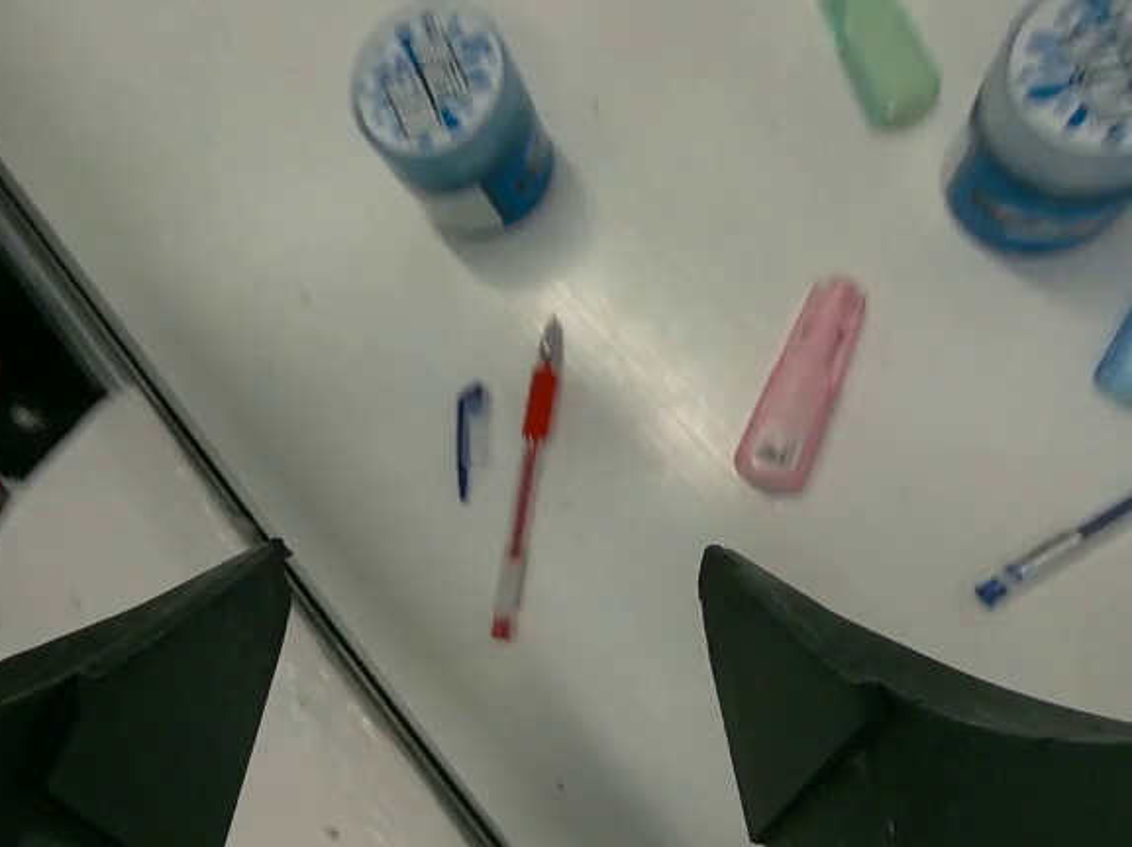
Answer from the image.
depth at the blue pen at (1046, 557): 266 millimeters.
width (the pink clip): 26 millimeters.
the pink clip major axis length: 86 millimeters.
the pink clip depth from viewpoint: 287 millimeters.
